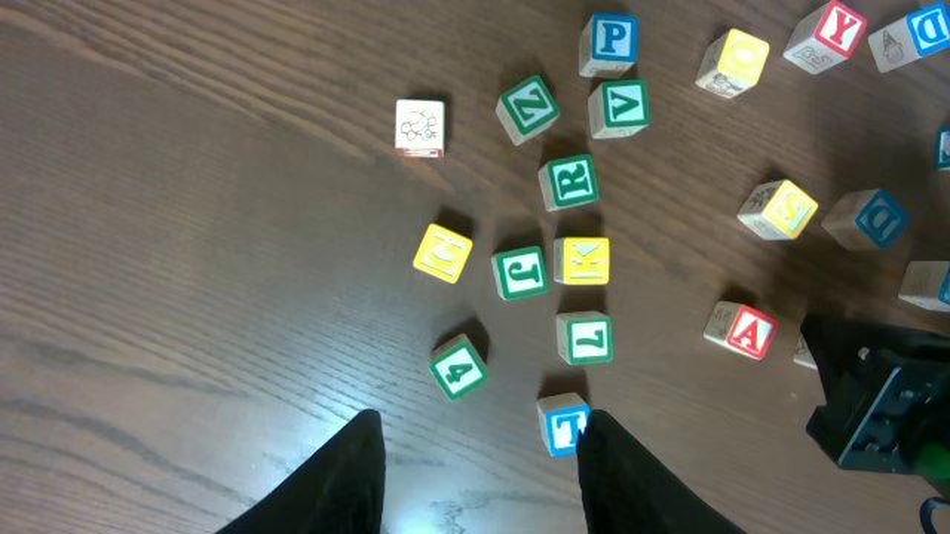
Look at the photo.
Question: Work out how far left or right the red-edged block at (739, 327) is from the claw. Answer in a sentence.
Answer: I'd say 6.9in right.

Question: Is the green block at (520, 269) further left than the gripper is?
Answer: nope

Question: hand lined up w/ the yellow block at (440, 257) to within 2in?
Answer: nope

Question: find the forward offset of the red-edged block at (739, 327) from the fingertips along the gripper's pointing direction
Tell me briefly.
Answer: 7.9in in the pointing direction.

